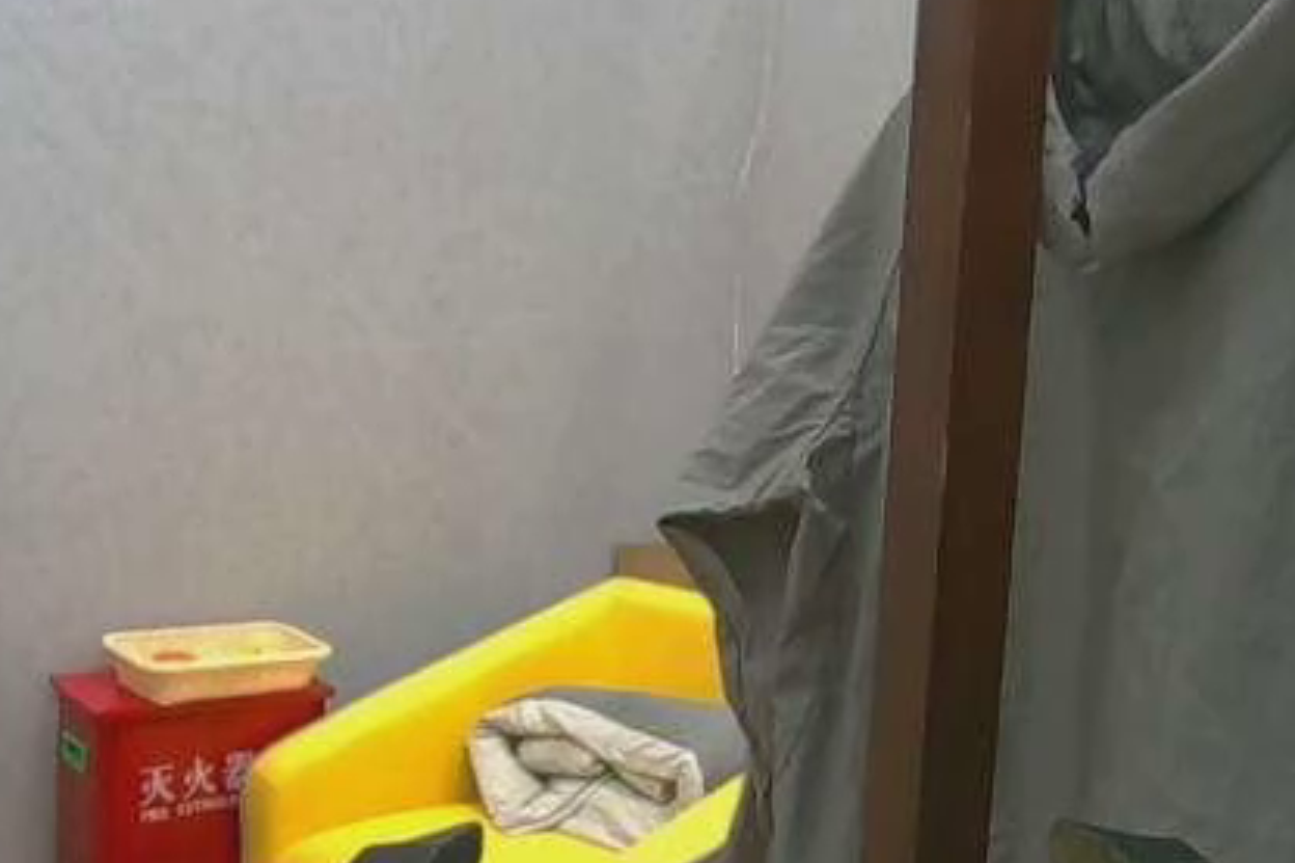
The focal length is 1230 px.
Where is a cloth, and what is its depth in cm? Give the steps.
Pixel: (593, 764)
Edges: (599, 842), (614, 693)
Apparent span = √((614 - 599)² + (842 - 693)²) = 150 px
Real span ≈ 23.4 cm
Depth = focal length × real span / apparent span = 1230 × 23.4 / 150 = 191.9 cm
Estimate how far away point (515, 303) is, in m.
2.26
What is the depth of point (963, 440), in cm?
46.3
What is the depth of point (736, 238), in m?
2.61
